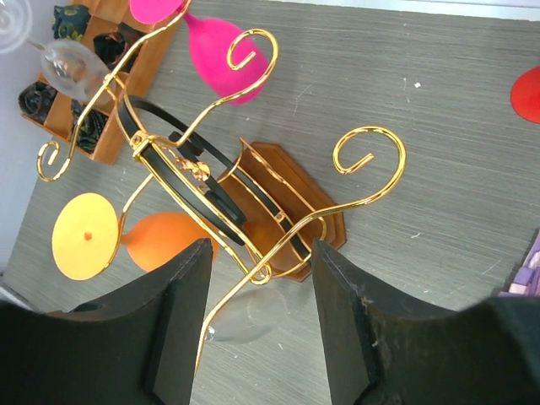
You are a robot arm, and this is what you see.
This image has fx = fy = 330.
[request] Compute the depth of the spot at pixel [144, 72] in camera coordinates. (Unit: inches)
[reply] The camera is 24.6 in from the spot at pixel [144, 72].
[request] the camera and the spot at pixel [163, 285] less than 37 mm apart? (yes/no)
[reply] no
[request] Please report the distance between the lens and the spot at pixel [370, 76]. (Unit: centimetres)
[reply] 48.7 cm.
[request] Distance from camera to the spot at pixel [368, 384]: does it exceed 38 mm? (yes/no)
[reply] yes
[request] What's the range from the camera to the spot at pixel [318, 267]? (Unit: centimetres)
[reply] I'd estimate 13.0 cm.
